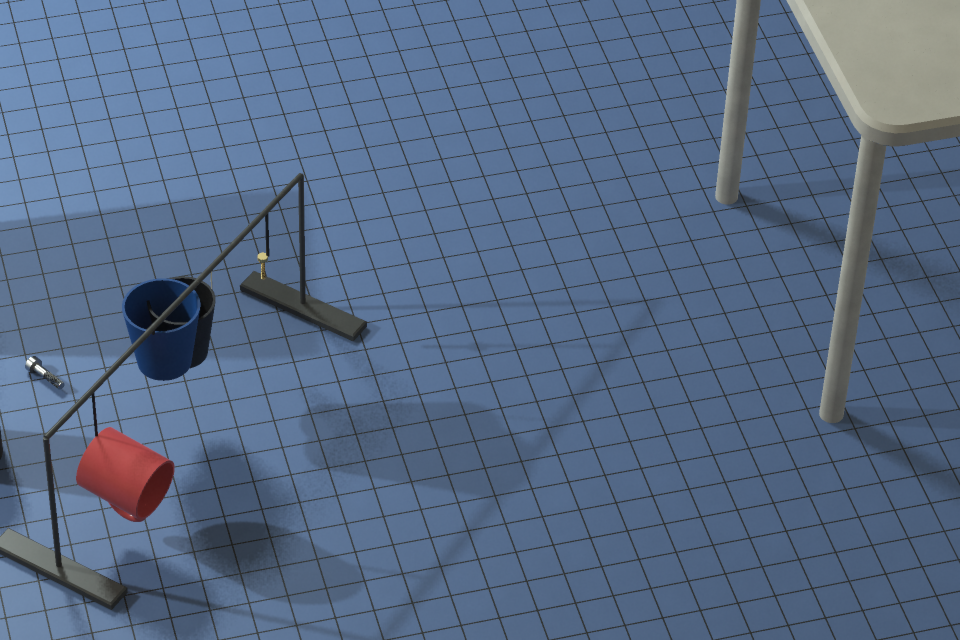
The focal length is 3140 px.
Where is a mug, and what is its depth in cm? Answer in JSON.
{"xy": [125, 474], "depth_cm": 334.5}
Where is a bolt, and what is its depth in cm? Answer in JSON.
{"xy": [37, 367], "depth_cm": 361.7}
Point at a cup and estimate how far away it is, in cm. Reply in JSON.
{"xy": [162, 346], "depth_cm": 341.1}
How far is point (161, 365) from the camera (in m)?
3.439
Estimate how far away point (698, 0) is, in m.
4.146
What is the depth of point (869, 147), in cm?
331.1
